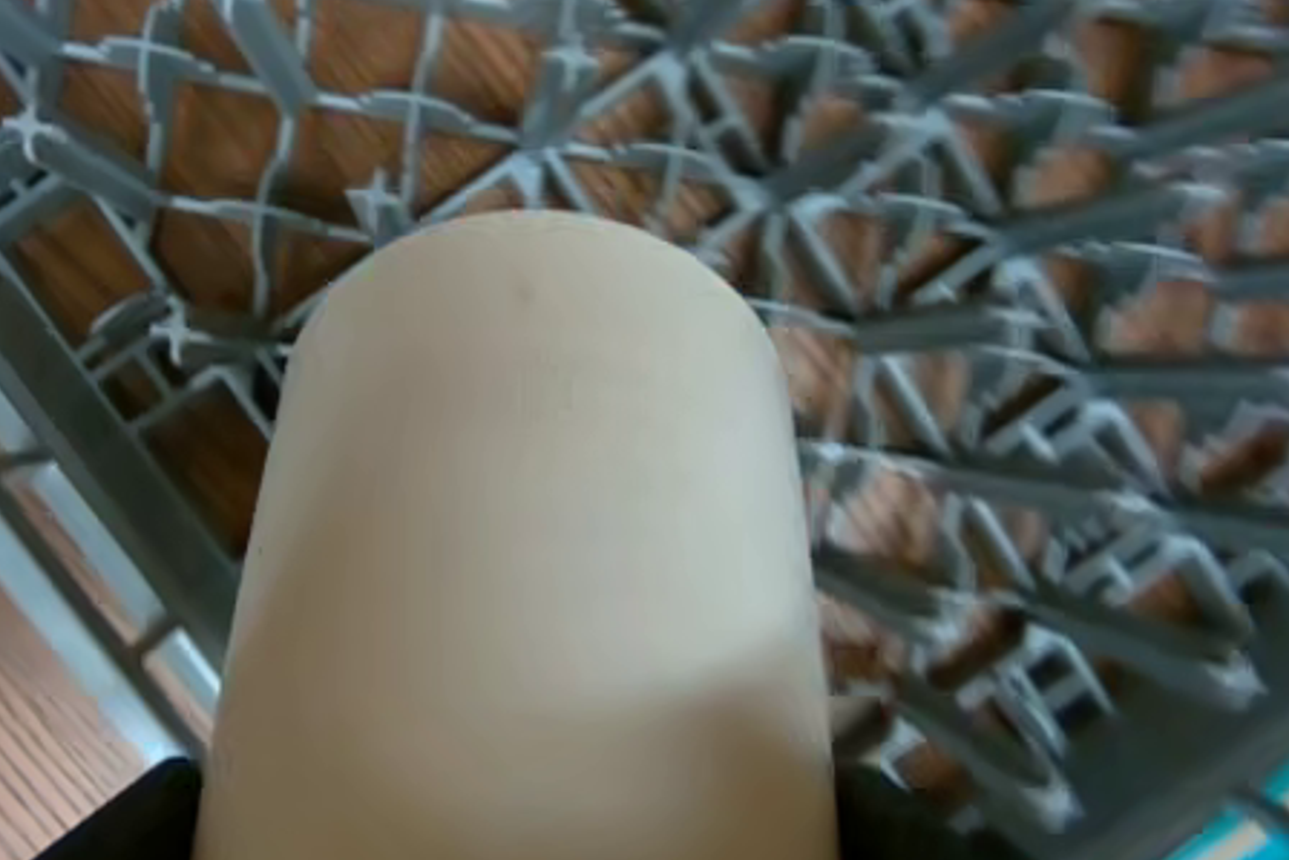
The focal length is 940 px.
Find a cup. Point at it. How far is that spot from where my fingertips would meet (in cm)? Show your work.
Where the fingertips would meet: pixel (505, 810), depth: about 9.5 cm
Cup: pixel (527, 596), depth: about 7.8 cm
Ahead = object depth - fingertip depth = 7.8 - 9.5 = -1.7 cm
Right of the fingertips: about 0.2 cm
Down from the fingertips: about -2.4 cm
Total distance = sqrt(ahead^2 + right^2 + down^2) = sqrt((-1.7)^2 + 0.2^2 + (-2.4)^2) = 2.9 cm
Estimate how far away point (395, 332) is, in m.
0.095
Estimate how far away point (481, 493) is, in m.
0.083
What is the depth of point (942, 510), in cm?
29.9
